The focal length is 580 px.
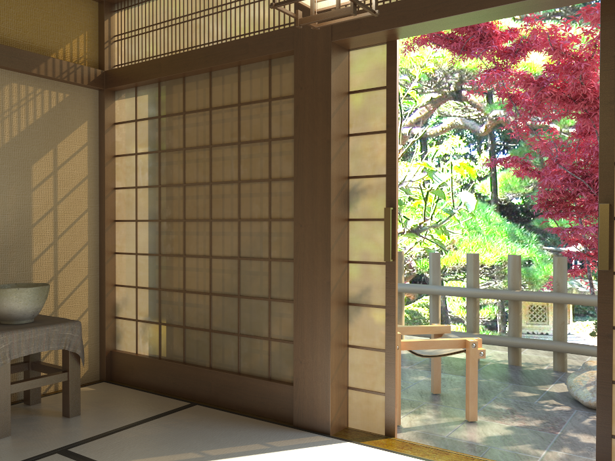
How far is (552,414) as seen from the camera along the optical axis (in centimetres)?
400

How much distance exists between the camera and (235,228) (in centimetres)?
382

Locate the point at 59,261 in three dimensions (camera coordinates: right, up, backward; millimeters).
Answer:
(-1794, -226, -4228)

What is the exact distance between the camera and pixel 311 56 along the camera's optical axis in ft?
11.0

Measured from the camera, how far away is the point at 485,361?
5560 mm

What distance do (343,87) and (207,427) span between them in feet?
7.01

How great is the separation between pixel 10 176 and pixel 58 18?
3.98ft

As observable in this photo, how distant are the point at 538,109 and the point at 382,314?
2.84 m

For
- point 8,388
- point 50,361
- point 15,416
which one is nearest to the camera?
point 8,388

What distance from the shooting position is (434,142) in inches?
357

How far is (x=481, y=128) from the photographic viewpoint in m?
8.86

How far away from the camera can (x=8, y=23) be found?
392 cm

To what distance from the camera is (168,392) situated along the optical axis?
162 inches

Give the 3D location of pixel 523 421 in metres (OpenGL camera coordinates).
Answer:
(1.43, -1.27, -3.85)

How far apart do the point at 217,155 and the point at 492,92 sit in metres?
6.17

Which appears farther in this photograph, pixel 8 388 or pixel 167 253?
pixel 167 253

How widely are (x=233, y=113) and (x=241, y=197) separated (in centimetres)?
55

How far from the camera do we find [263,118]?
3.68m

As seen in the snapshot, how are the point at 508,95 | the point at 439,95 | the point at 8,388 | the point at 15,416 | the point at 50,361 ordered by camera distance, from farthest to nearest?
the point at 439,95 → the point at 508,95 → the point at 50,361 → the point at 15,416 → the point at 8,388

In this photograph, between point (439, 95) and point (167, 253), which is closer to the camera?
point (167, 253)

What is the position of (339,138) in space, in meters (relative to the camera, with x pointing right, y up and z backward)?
(0.18, 0.53, -3.36)

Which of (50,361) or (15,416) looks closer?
(15,416)

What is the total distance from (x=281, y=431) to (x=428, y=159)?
651cm
